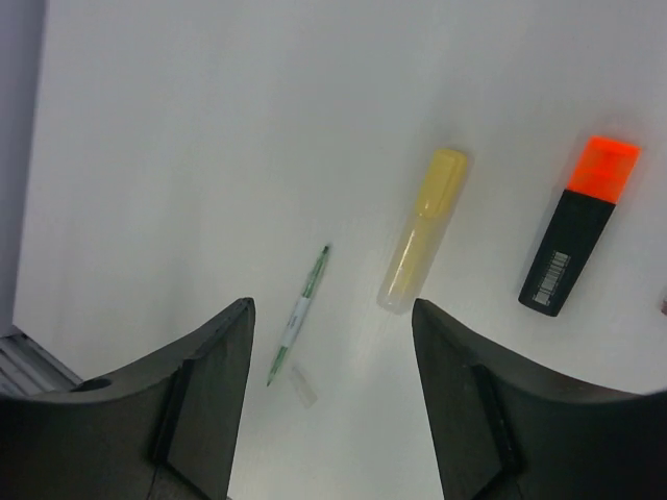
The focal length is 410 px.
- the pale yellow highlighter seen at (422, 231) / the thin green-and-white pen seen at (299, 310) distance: 122 mm.
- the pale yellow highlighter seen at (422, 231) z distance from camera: 278 mm.
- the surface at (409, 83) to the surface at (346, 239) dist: 121 mm.
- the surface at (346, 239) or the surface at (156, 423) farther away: The surface at (346, 239).
